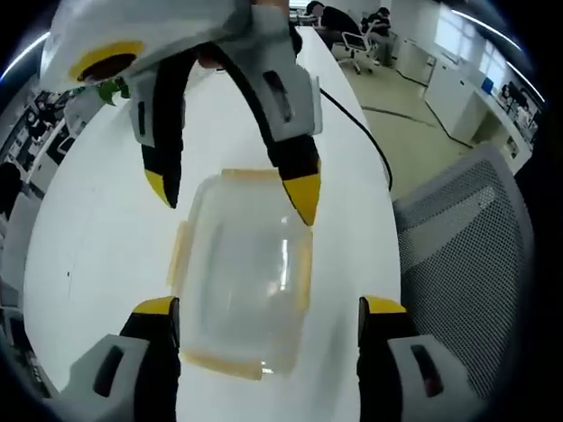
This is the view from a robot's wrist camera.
Depth comparison of the point at (147, 245) and the point at (245, 88): the farther is the point at (147, 245).
By my estimate, the point at (416, 150) is 134.5 centimetres from the camera.
Out of the point at (364, 147) and the point at (338, 102), the one further from the camera is the point at (338, 102).
